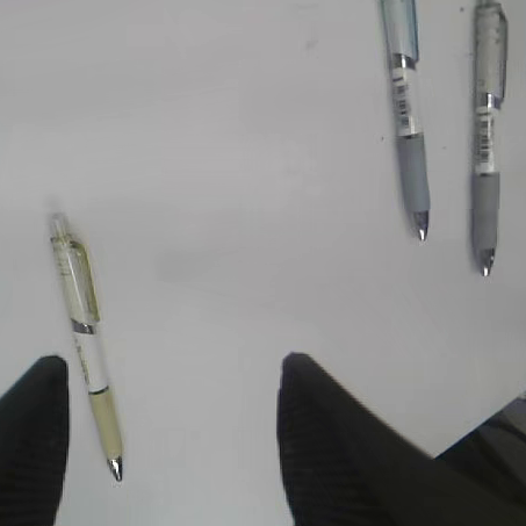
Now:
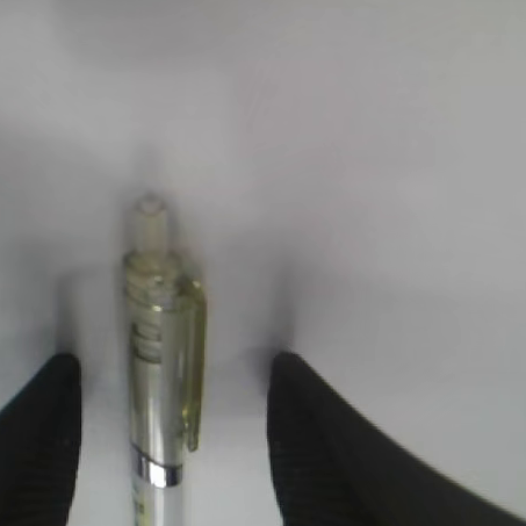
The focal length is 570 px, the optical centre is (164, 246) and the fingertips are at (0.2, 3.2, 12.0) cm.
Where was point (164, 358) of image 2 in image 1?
[72, 273]
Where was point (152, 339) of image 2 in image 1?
[65, 266]
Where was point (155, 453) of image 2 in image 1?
[81, 318]
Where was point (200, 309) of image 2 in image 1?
[82, 253]
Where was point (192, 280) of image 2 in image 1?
[77, 243]
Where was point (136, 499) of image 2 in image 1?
[77, 345]
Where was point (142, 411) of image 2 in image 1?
[70, 299]
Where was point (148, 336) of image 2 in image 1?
[63, 265]
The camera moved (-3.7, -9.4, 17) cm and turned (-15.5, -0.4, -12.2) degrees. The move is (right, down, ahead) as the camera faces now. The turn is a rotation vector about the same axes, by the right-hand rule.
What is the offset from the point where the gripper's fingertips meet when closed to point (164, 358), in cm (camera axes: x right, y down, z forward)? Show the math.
Same point in image 1: (72, 273)
Lens distortion: small
Corrected for the turn = (72, 273) rotated by (15.5, 0.4, 12.2) degrees = (87, 97)
Disparity in y = 97 - 358 = -261 px
Pixels from centre = 97 - 246 = -149 px
Depth = (focal length * move down - pixels from centre * move ahead) / disparity = (570 * (-9.4) - (-149) * 17) / (-261) = (-5358 - (-2533)) / (-261) = -2825 / (-261) = 10.8 cm
Right of the camera = (x - centre x) * depth / focal length = (164 - 164) * 10.8 / 570 = 0.0 cm
Down from the camera = (y - centre y) * depth / focal length = (358 - 246) * 10.8 / 570 = 2.1 cm
From the fingertips = (right, down, depth) - fingertips = (0.0, 2.1, 10.8) - (0.2, 3.2, 12.0) = (-0.2, -1.1, -1.2) cm
Is that point where the fingertips would close? maybe
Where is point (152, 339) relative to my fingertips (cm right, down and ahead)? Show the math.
Same point in image 1: (65, 266)
Lens distortion: small
Corrected for the turn = (65, 266) rotated by (15.5, 0.4, 12.2) degrees = (81, 88)
Disparity in y = 88 - 339 = -251 px
Pixels from centre = 88 - 246 = -158 px
Depth = (focal length * move down - pixels from centre * move ahead) / disparity = (570 * (-9.4) - (-158) * 17) / (-251) = (-5358 - (-2686)) / (-251) = -2672 / (-251) = 10.6 cm
Right of the camera = (x - centre x) * depth / focal length = (152 - 164) * 10.6 / 570 = -0.2 cm
Down from the camera = (y - centre y) * depth / focal length = (339 - 246) * 10.6 / 570 = 1.7 cm
From the fingertips = (right, down, depth) - fingertips = (-0.2, 1.7, 10.6) - (0.2, 3.2, 12.0) = (-0.4, -1.5, -1.4) cm
Is that point where the fingertips would close? no
